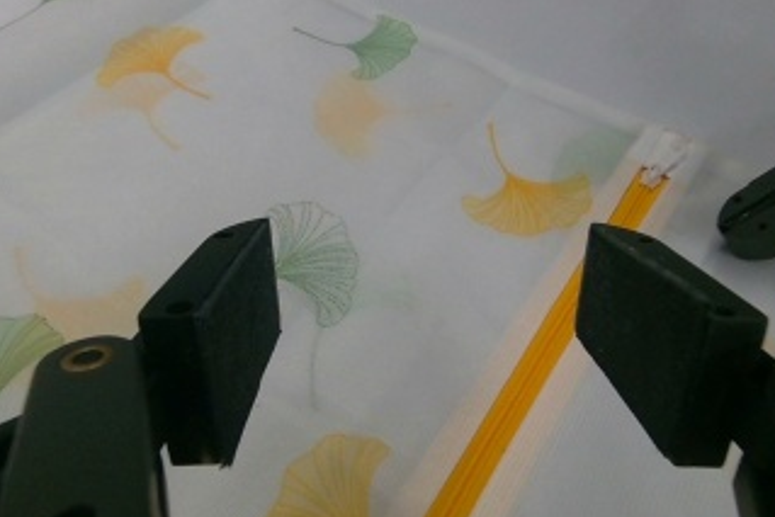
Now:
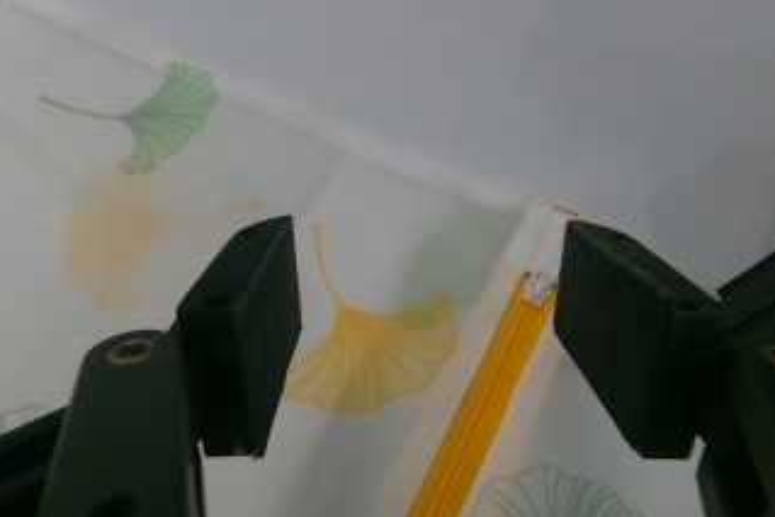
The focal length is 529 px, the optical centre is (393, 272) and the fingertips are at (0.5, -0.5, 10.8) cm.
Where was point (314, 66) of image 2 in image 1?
[485, 27]
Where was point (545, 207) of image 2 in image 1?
[657, 129]
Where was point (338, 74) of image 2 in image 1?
[502, 33]
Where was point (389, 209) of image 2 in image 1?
[542, 121]
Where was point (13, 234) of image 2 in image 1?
[281, 107]
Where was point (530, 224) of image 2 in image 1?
[646, 139]
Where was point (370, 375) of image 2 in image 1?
[530, 215]
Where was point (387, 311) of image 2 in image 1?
[541, 181]
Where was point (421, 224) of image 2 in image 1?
[565, 132]
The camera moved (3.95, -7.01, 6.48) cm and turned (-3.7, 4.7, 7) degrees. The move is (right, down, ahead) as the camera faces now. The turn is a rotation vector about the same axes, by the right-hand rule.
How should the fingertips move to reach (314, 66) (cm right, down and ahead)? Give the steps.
Match in image 1: (485, 27)
Lens distortion: small
With the camera's turn undone = (485, 27) rotated by (3.7, -4.7, -7) degrees = (410, -20)
Parallax in x = 410 - 314 = 96 px
Pixels from centre = 410 - 393 = 17 px
Depth = (focal length * move right - pixels from centre * move ahead) / parallax = (529 * 3.95 - 17 * 6.48) / 96 = (2089.55 - 110.16) / 96 = 1979.39 / 96 = 20.6 cm
Right of the camera = (x - centre x) * depth / focal length = (314 - 393) * 20.6 / 529 = -3.1 cm
Down from the camera = (y - centre y) * depth / focal length = (66 - 272) * 20.6 / 529 = -8.0 cm
Offset = (right, down, depth) - fingertips = (-3.1, -8.0, 20.6) - (0.5, -0.5, 10.8) = (-3.6, -7.5, 9.8) cm
Between the fingers? no
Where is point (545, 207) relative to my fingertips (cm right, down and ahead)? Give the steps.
Match in image 1: (657, 129)
Lens distortion: small
With the camera's turn undone = (657, 129) rotated by (3.7, -4.7, -7) degrees = (589, 69)
Parallax in y = 69 - 207 = -138 px
Pixels from centre = 69 - 272 = -203 px
Depth = (focal length * move down - pixels from centre * move ahead) / parallax = (529 * (-7.01) - (-203) * 6.48) / (-138) = (-3708.29 - (-1315.44)) / (-138) = -2392.85 / (-138) = 17.3 cm
Right of the camera = (x - centre x) * depth / focal length = (545 - 393) * 17.3 / 529 = 5.0 cm
Down from the camera = (y - centre y) * depth / focal length = (207 - 272) * 17.3 / 529 = -2.1 cm
Offset = (right, down, depth) - fingertips = (5.0, -2.1, 17.3) - (0.5, -0.5, 10.8) = (4.5, -1.6, 6.5) cm
Between the fingers? no
